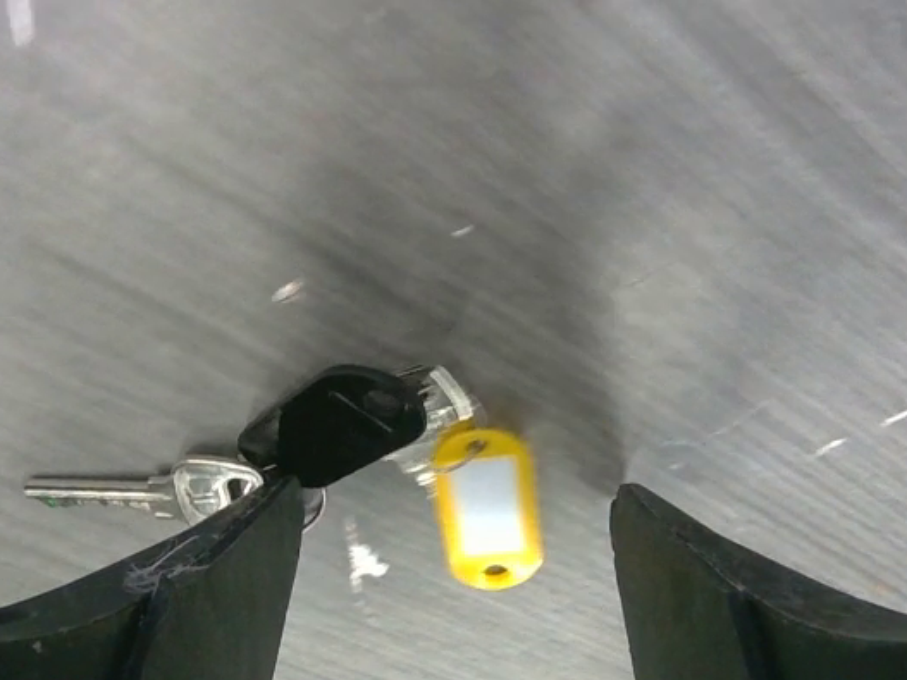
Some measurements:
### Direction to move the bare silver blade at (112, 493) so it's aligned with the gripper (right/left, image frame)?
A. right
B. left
A.

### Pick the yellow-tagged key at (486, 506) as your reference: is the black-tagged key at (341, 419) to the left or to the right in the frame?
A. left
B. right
A.

